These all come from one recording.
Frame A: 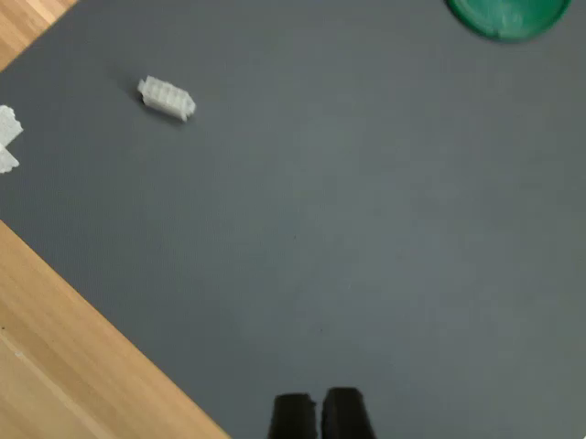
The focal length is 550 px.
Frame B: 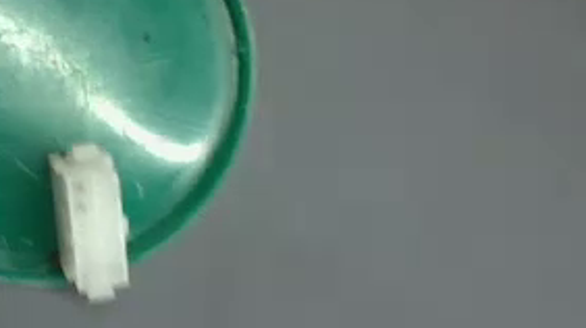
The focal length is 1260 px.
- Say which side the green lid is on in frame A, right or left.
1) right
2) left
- 1) right
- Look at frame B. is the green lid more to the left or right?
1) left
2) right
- 1) left
